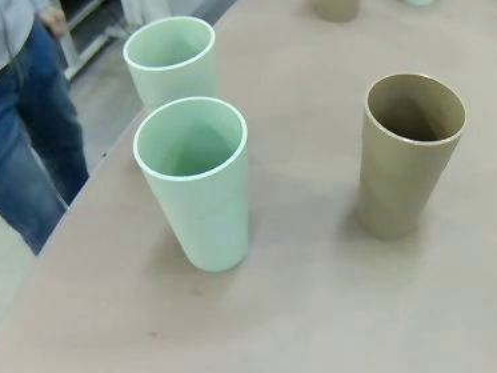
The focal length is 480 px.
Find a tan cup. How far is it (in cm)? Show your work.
Pixel: (413, 125)
Edge pixels: (362, 154), (447, 160)
Span in the image = √((447 - 362)² + (160 - 154)²) = 85 px
Real span ≈ 7.4 cm
Distance from the camera = focal length × real span / span in the image = 480 × 7.4 / 85 = 41.8 cm
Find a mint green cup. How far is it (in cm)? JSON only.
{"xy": [192, 141], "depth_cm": 40.6}
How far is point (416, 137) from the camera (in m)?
0.46
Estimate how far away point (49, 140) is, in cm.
98.0
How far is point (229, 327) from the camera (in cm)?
44.9
